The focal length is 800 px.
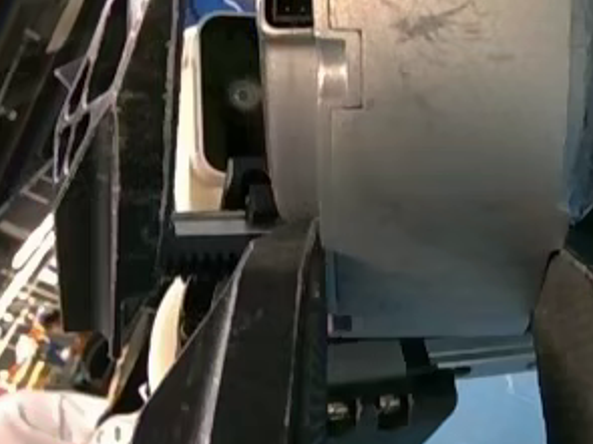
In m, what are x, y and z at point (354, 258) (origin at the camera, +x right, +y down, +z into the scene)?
(0.007, 0.004, 0.091)

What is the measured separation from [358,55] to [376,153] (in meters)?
0.01

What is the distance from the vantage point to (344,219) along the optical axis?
88 millimetres

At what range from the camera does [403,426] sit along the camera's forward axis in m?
0.15

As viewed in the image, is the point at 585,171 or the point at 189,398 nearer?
the point at 189,398

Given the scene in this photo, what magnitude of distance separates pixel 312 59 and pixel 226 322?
0.03 m

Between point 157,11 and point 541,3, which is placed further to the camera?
point 157,11

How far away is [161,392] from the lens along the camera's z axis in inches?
2.82

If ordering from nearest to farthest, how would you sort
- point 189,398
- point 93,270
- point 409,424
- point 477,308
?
point 189,398 → point 477,308 → point 93,270 → point 409,424

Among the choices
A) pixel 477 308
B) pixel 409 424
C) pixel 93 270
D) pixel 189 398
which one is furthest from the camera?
pixel 409 424

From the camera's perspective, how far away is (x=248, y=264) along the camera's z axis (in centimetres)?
8.4

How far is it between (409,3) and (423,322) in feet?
0.13

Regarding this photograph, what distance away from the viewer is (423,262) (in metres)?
0.09

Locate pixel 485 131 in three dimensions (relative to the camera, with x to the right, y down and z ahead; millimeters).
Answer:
(20, -9, 83)

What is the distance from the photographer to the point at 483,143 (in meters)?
0.08

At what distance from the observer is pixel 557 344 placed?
86 mm

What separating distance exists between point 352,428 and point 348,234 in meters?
0.06

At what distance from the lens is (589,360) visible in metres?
0.08

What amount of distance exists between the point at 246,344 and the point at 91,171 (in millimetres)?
44

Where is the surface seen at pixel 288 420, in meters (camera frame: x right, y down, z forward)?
(-0.001, 0.016, 0.066)

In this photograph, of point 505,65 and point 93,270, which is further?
point 93,270

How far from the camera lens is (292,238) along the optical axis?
0.293 feet

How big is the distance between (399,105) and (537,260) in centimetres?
2.4
